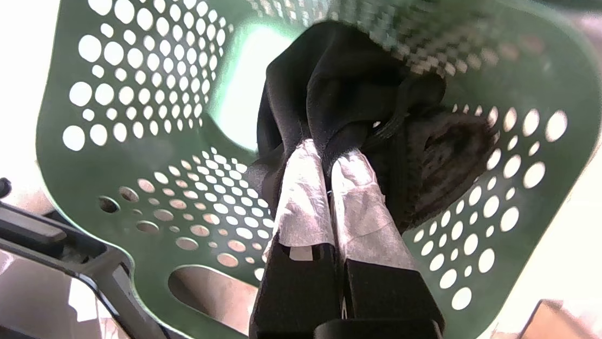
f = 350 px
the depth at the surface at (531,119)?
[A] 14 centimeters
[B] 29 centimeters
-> [B] 29 centimeters
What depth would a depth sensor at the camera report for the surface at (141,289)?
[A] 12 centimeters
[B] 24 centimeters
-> [B] 24 centimeters
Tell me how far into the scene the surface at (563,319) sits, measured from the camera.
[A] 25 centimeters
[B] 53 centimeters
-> [B] 53 centimeters
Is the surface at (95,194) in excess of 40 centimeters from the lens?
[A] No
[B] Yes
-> [A] No
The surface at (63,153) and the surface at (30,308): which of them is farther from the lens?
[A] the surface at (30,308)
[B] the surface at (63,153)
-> [A] the surface at (30,308)
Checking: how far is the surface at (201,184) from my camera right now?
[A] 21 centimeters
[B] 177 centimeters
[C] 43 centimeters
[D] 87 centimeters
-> [C] 43 centimeters
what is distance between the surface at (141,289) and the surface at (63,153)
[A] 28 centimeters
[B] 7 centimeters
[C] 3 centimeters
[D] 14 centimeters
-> [D] 14 centimeters
